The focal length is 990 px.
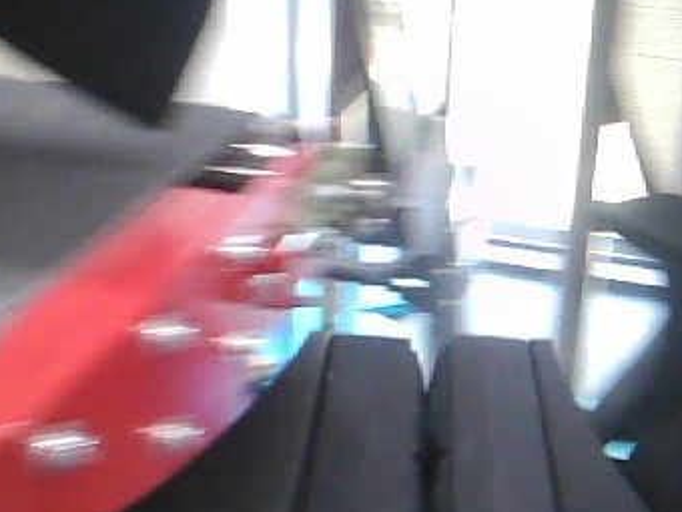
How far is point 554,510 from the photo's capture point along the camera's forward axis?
0.083 meters

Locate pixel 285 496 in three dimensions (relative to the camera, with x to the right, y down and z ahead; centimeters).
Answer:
(-0.4, 1.9, 8.2)

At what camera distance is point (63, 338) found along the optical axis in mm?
384

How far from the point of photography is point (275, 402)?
98mm

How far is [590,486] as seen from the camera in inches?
3.40

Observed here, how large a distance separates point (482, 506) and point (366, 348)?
29mm

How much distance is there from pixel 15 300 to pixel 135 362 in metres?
0.055

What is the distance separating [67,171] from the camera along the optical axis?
578 millimetres

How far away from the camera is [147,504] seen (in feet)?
0.271

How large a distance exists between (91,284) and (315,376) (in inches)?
13.53

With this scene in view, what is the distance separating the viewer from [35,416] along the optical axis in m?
0.334

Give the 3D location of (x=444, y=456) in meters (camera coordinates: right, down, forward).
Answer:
(0.009, 0.018, 0.090)

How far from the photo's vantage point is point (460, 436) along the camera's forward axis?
0.093 meters

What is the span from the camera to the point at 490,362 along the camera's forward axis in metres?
0.104

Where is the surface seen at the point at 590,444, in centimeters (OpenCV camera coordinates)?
(2.4, 1.8, 9.4)

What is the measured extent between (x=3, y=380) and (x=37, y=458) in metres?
0.036
